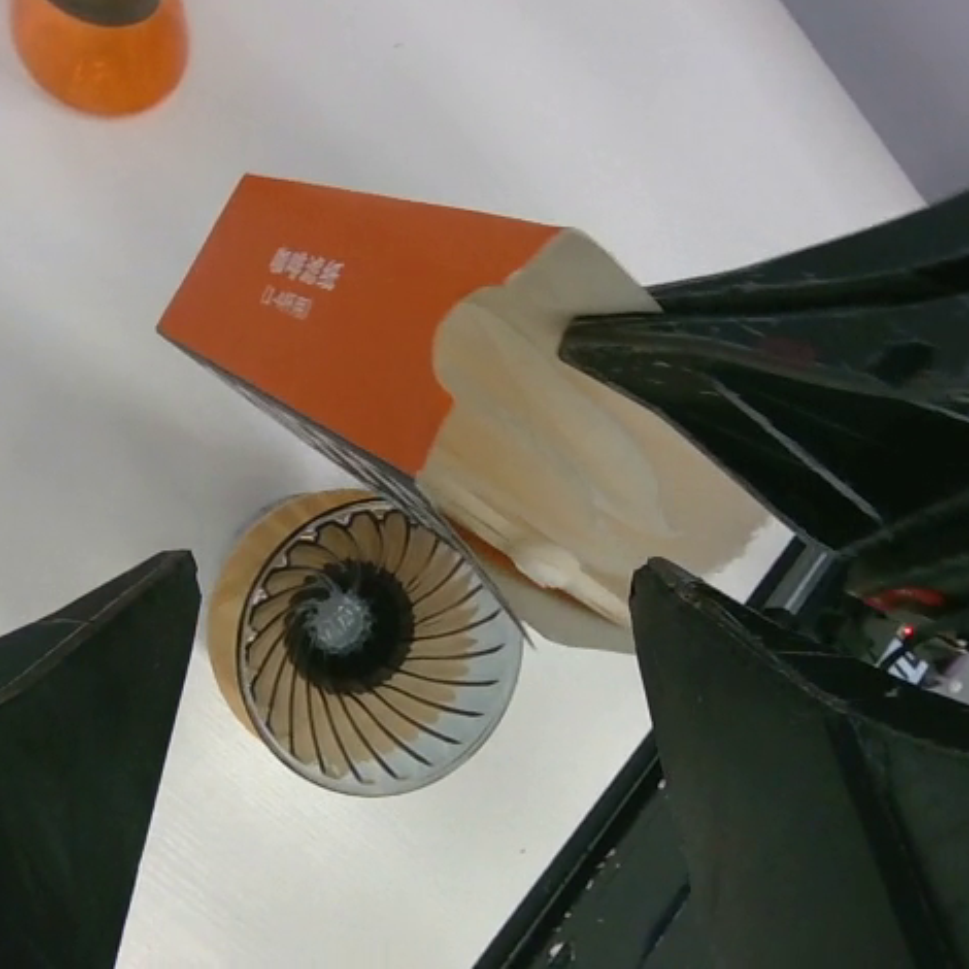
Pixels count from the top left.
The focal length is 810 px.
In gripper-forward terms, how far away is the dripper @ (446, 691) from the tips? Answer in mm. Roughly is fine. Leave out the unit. 65
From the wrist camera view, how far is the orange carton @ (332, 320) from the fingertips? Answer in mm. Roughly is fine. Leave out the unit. 65
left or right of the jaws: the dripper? right
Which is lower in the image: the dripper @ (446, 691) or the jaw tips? the dripper @ (446, 691)
